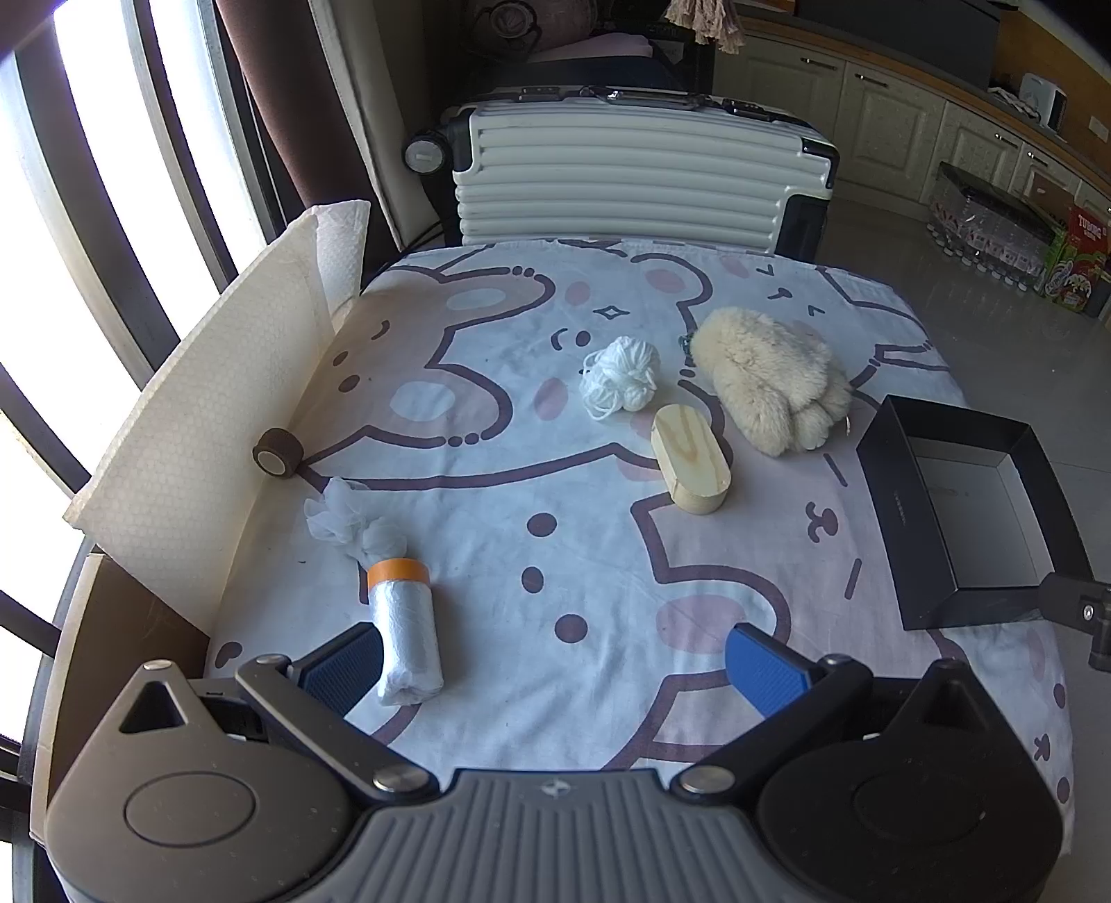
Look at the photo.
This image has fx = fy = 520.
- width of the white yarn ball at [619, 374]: 67 mm
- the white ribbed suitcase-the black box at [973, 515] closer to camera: The black box
